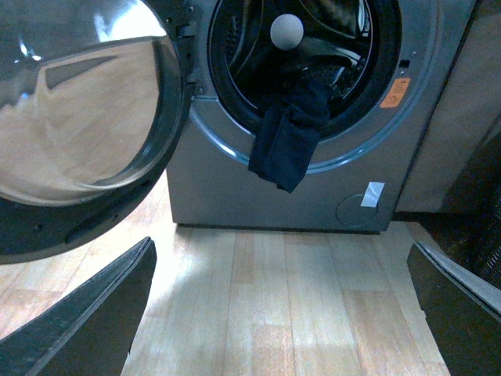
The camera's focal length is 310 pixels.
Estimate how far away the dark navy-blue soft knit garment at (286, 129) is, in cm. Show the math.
True span: about 14.4 cm
Edge pixels: (261, 119), (317, 142)
Span in pixels = sqrt((317 - 261)^2 + (142 - 119)^2) = 61 px
Depth = focal length * true span / span in pixels = 310 * 14.4 / 61 = 73.2 cm
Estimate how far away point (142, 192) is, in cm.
60.0
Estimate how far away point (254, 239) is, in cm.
90.6
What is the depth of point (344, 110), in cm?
75.2
